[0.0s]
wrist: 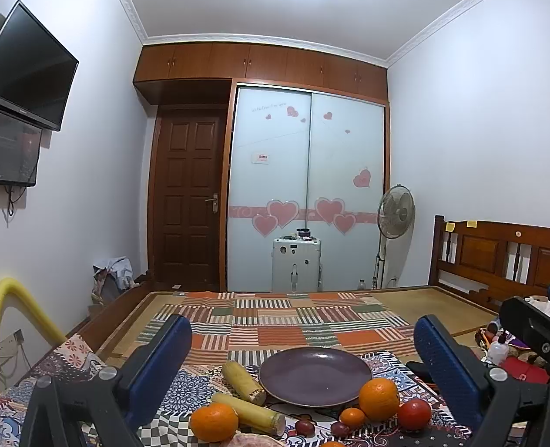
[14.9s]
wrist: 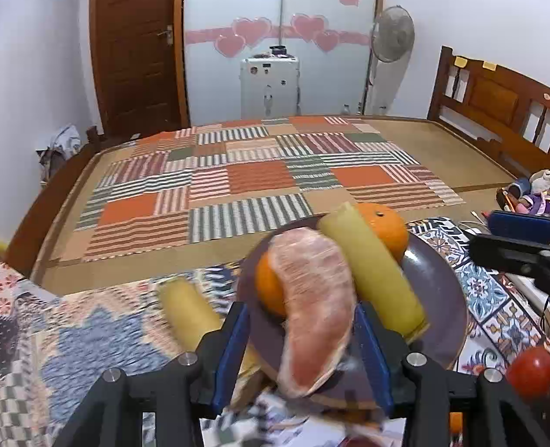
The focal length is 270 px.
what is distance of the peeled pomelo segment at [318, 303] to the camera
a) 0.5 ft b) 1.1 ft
a

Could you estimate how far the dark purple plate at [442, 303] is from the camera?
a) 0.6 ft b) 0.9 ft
a

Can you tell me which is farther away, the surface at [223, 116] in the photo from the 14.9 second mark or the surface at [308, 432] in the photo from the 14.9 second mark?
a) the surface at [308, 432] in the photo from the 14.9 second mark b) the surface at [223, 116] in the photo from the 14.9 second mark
b

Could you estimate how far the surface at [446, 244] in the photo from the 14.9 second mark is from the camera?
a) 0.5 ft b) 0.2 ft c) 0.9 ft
c

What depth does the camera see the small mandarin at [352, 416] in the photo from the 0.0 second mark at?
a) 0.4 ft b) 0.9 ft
b

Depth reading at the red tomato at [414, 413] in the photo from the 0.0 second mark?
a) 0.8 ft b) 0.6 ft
a

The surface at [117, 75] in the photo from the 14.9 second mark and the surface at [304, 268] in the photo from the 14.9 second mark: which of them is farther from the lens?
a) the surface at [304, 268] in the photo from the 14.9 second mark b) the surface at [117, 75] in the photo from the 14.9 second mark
b

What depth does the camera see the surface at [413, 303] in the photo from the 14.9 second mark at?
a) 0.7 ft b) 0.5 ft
b

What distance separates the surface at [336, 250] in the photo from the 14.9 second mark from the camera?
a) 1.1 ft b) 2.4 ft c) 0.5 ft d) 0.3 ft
c

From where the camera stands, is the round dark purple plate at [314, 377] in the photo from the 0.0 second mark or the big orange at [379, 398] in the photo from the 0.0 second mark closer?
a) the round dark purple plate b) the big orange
b

